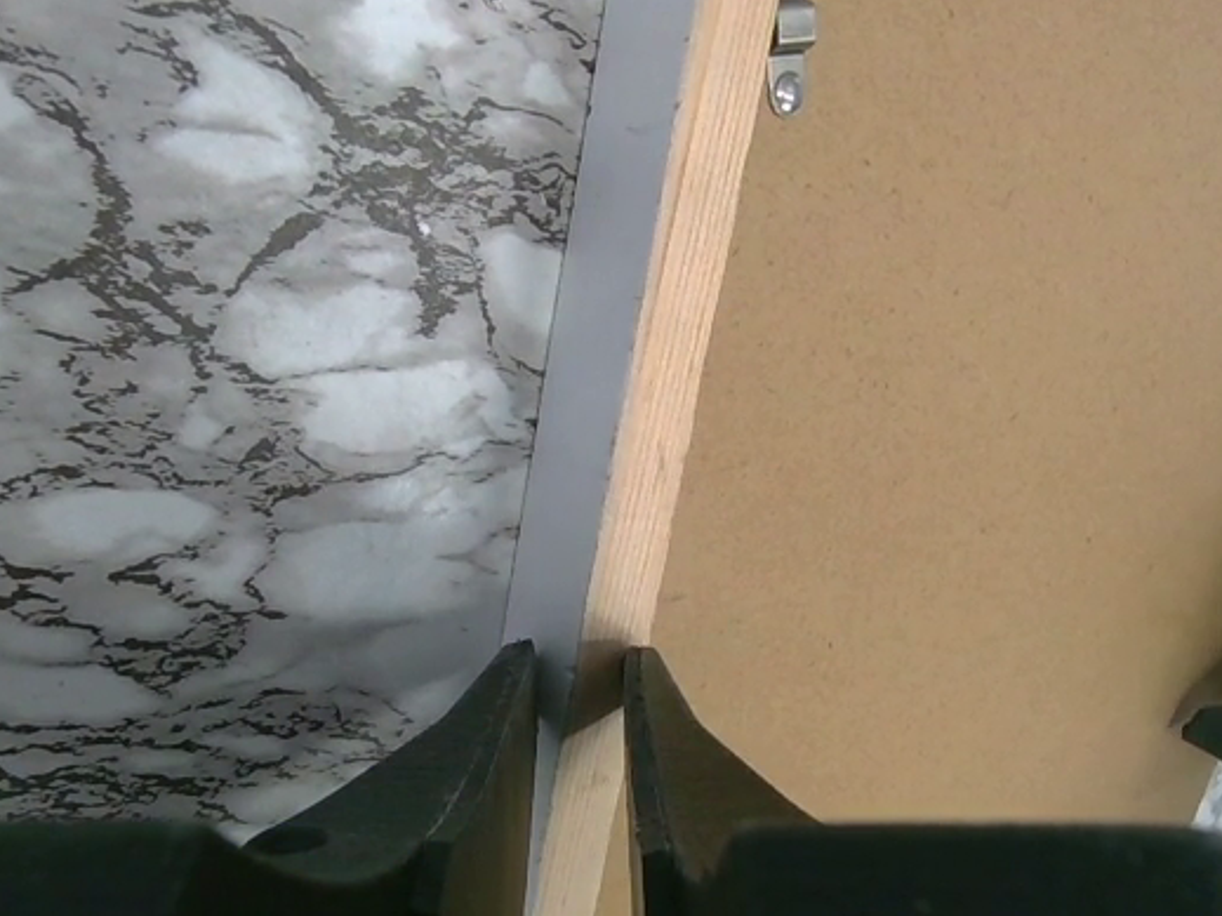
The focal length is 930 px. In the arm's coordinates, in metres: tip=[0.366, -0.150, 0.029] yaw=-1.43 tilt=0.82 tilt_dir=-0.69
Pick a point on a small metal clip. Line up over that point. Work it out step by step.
Small metal clip: at (794, 34)
Spot straight below the gripper: (580, 667)
Gap right in the picture ≈ 0.042 m
Gap up in the picture ≈ 0.095 m
Picture right, in the arm's axes = (cos(yaw), sin(yaw)) = (cos(-1.43), sin(-1.43)) = (0.140, -0.990)
Picture up, in the arm's axes = (-sin(yaw), cos(yaw)) = (0.990, 0.140)
Move = gap right * picture right + gap up * picture up = 0.042 * (0.140, -0.990) + 0.095 * (0.990, 0.140) = (0.100, -0.028) m
Goal = tip + move = (0.366, -0.150) + (0.100, -0.028) = (0.466, -0.178) m
Distance to move = sqrt(0.100^2 + (-0.028)^2) = 0.104 m
Lined up already (within 0.02 m)? 0.104 >= 0.02, so no
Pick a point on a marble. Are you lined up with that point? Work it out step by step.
Marble: at (215, 234)
Spot straight below the gripper: (580, 667)
Gap right in the picture ≈ -0.043 m
Gap up in the picture ≈ 0.067 m
Picture right, in the arm's axes = (cos(yaw), sin(yaw)) = (cos(-1.43), sin(-1.43)) = (0.140, -0.990)
Picture up, in the arm's axes = (-sin(yaw), cos(yaw)) = (0.990, 0.140)
Move = gap right * picture right + gap up * picture up = -0.043 * (0.140, -0.990) + 0.067 * (0.990, 0.140) = (0.060, 0.052) m
Goal = tip + move = (0.366, -0.150) + (0.060, 0.052) = (0.426, -0.098) m
Distance to move = sqrt(0.060^2 + 0.052^2) = 0.079 m
Lined up (within 0.02 m)? 0.079 >= 0.02, so no
